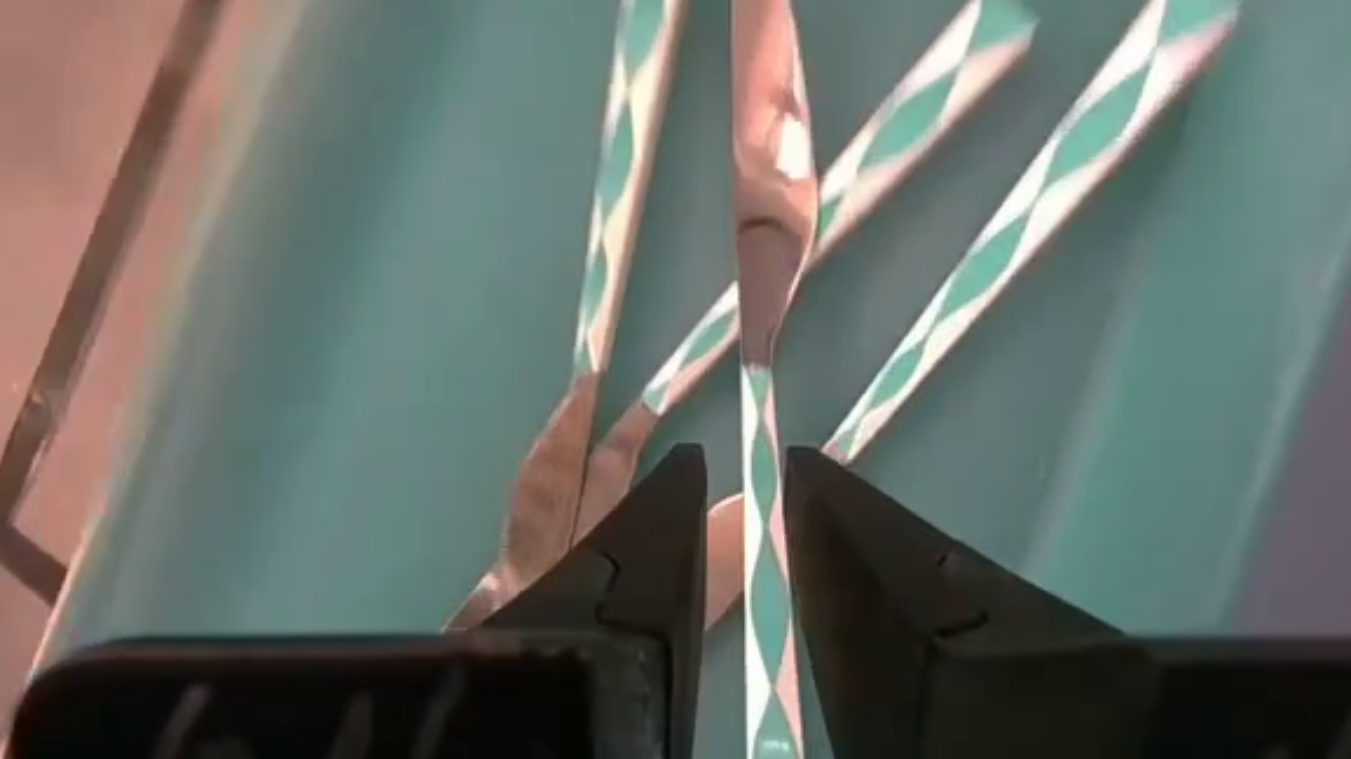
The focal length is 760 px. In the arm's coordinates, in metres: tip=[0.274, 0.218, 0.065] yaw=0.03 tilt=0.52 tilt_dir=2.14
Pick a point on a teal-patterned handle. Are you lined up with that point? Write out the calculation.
Teal-patterned handle: at (979, 48)
Spot straight below the gripper: (804, 452)
Gap right in the image ≈ 0.041 m
Gap up in the image ≈ 0.088 m
Image right, in the arm's axes = (cos(yaw), sin(yaw)) = (cos(0.03), sin(0.03)) = (1.000, 0.030)
Image up, in the arm's axes = (-sin(yaw), cos(yaw)) = (-0.030, 1.000)
Move = gap right × image right + gap up × image up = 0.041 × (1.000, 0.030) + 0.088 × (-0.030, 1.000) = (0.038, 0.089) m
Target = tip + move = (0.274, 0.218) + (0.038, 0.089) = (0.312, 0.307) m
Length of the move = √(0.038² + 0.089²) = 0.097 m
Lined up (within 0.02 m)? 0.097 ≥ 0.02, so no
